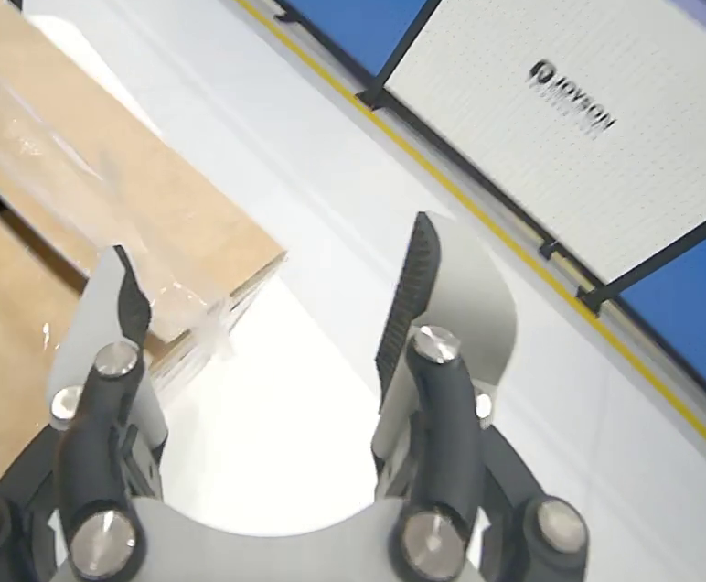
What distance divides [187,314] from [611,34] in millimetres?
2132

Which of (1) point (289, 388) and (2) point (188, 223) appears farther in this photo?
(1) point (289, 388)

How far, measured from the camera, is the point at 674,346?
84.95 inches

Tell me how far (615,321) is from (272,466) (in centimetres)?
216.5

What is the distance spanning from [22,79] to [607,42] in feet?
6.977

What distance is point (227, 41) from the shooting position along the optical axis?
1.863 metres

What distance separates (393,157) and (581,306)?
103.7 centimetres

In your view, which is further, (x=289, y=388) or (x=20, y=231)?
(x=289, y=388)

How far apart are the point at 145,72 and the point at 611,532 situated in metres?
2.066

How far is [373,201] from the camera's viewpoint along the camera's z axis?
171.7 centimetres

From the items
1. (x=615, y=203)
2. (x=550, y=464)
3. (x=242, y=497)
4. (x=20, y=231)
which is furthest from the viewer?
(x=615, y=203)

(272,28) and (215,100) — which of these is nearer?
(215,100)

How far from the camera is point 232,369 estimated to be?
39.3 cm

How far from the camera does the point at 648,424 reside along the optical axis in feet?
6.001

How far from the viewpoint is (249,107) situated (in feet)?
5.410

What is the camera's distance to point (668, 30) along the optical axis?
163.4cm

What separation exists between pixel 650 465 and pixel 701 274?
829 millimetres

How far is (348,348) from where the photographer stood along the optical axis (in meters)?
1.247

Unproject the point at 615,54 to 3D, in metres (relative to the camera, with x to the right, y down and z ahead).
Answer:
(1.046, -0.916, 1.750)

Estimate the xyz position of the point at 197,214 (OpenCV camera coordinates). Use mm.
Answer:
(-89, -38, 238)

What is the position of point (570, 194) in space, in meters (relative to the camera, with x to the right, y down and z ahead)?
(0.974, -0.415, 2.099)

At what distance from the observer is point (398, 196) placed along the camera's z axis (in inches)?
72.05

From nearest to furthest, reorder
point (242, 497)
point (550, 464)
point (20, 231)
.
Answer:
point (20, 231) < point (242, 497) < point (550, 464)
